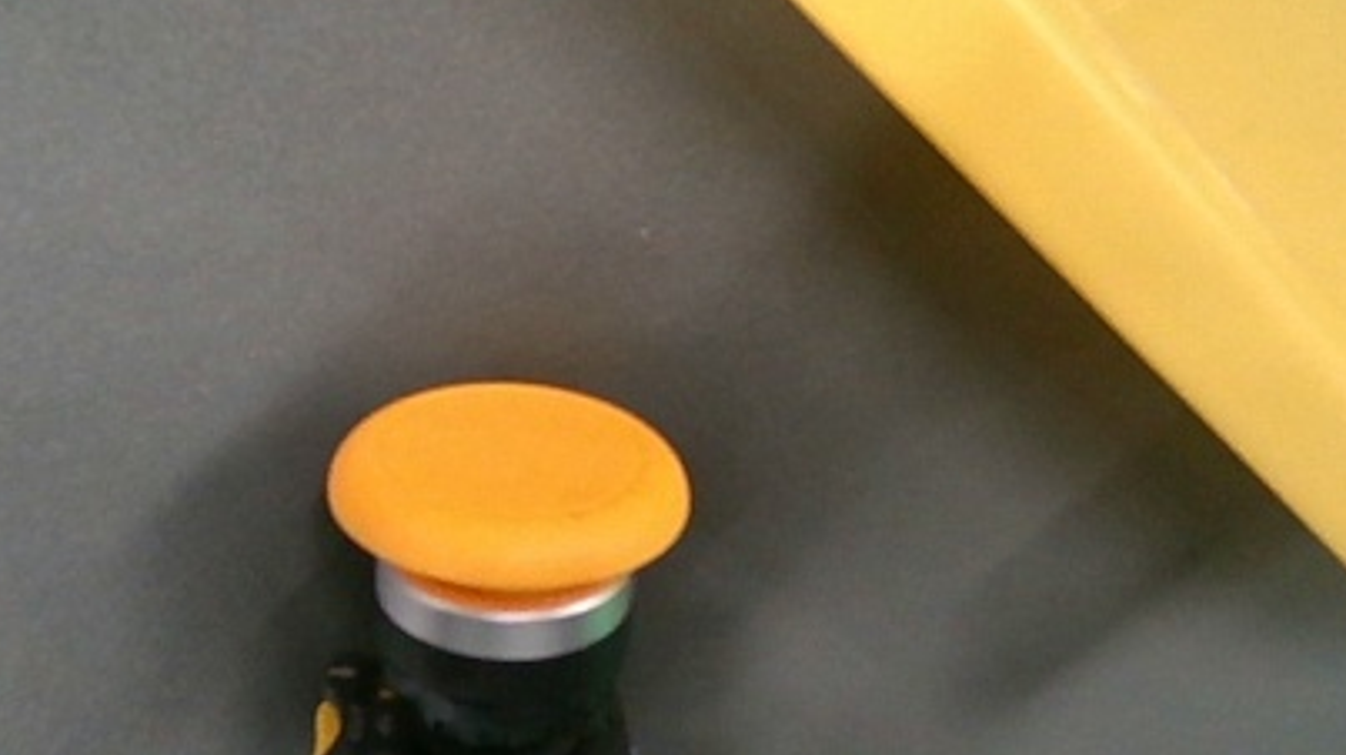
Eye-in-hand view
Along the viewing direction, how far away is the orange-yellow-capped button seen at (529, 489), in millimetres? About 136 millimetres.
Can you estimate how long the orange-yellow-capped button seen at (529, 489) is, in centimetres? close to 3.8 centimetres
